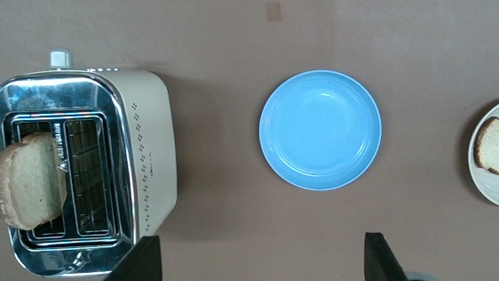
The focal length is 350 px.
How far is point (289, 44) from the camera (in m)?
0.561
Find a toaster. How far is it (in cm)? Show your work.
Location: (107, 116)
Opposite edges: (82, 70), (96, 273)
Apparent span = sqrt((96 - 82)^2 + (273 - 70)^2) = 203 px
Real span: about 24.5 cm
Distance from the camera = focal length * real span / apparent span = 350 * 24.5 / 203 = 42.2 cm
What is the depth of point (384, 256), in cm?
12.6
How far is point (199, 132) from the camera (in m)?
0.577
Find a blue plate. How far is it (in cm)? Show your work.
Location: (320, 118)
Opposite edges: (259, 130), (381, 130)
Apparent span = 381 - 259 = 122 px
Real span: about 19.9 cm
Distance from the camera = focal length * real span / apparent span = 350 * 19.9 / 122 = 57.1 cm
